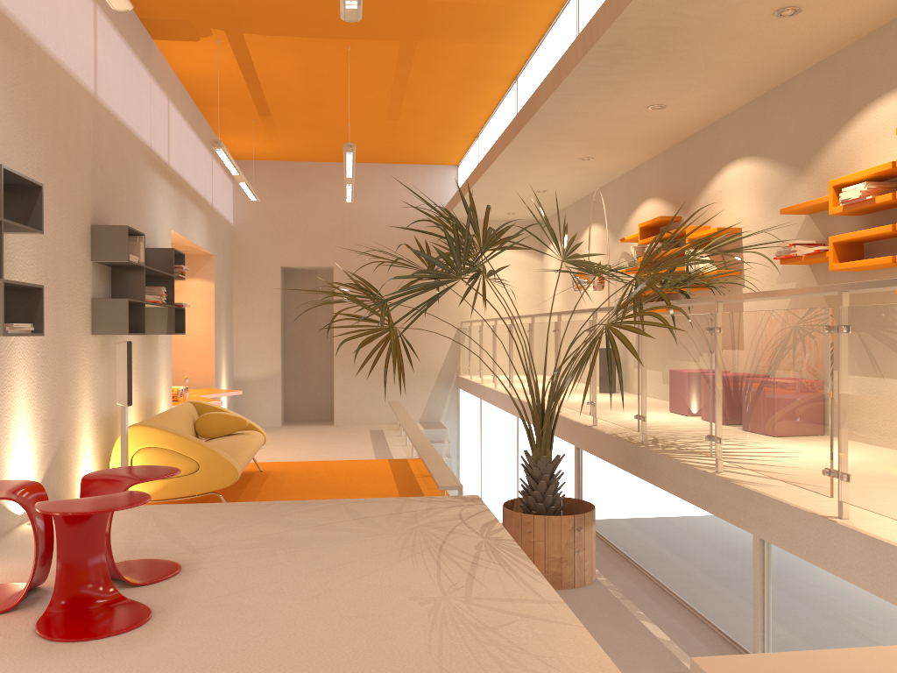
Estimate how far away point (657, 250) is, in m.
7.805
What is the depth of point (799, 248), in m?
5.405
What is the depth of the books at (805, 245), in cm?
541.2
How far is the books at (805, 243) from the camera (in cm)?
539.9
